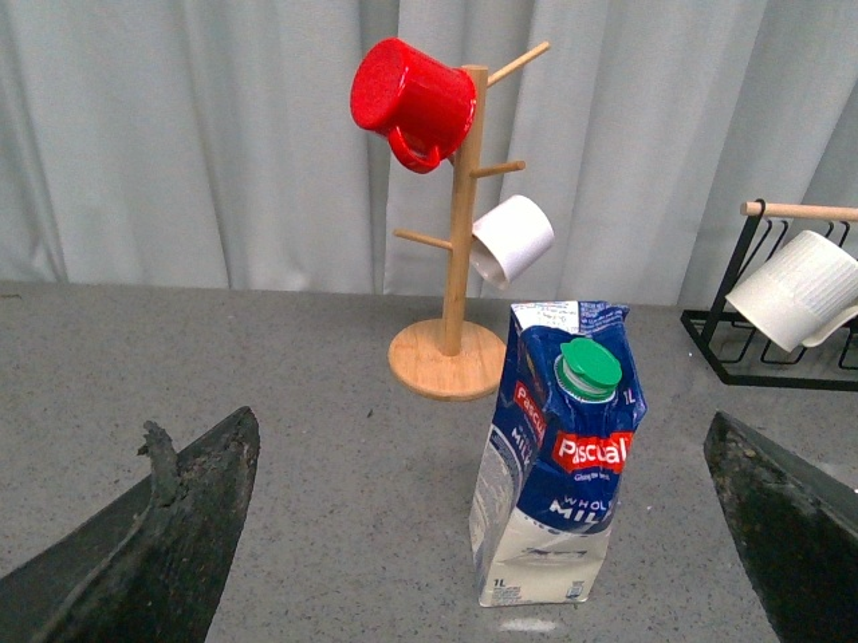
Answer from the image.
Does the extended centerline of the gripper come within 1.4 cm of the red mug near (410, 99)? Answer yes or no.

no

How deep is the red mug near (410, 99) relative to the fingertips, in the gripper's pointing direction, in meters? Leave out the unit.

0.322

